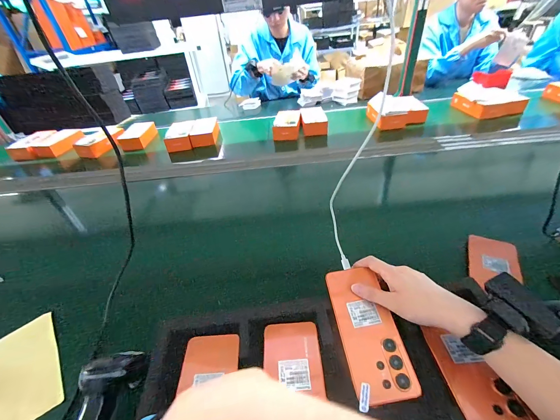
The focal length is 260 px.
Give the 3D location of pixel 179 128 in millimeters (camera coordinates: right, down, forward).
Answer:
(-420, -342, 1077)

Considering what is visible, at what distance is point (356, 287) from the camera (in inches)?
14.90

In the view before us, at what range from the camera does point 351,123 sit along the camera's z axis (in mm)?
1452

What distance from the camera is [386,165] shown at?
1499mm

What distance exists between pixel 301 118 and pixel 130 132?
72.5 centimetres

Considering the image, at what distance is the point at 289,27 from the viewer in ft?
4.393

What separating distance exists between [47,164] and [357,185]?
5.110 ft

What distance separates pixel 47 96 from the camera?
4.456 feet

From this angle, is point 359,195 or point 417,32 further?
point 359,195

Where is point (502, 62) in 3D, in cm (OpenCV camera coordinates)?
(113.7, -75.5, 131.6)

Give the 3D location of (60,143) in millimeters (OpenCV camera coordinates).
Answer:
(-926, -281, 1087)

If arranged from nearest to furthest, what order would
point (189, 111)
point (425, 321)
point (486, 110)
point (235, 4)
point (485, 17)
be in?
point (235, 4) < point (425, 321) < point (486, 110) < point (485, 17) < point (189, 111)

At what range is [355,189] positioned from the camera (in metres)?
1.610

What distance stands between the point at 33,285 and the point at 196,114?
1.736 metres

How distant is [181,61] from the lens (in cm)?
212.7

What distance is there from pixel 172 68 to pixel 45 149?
132.8cm

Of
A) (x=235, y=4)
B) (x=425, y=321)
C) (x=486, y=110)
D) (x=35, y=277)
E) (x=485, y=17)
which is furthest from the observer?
(x=485, y=17)

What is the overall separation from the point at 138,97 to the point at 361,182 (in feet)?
5.801

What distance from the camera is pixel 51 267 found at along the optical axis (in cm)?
81.5

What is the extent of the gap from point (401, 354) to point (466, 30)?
1.758 meters

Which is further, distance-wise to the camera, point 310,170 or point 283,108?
point 283,108

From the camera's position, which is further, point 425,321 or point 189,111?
point 189,111

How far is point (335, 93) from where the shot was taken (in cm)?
132.4
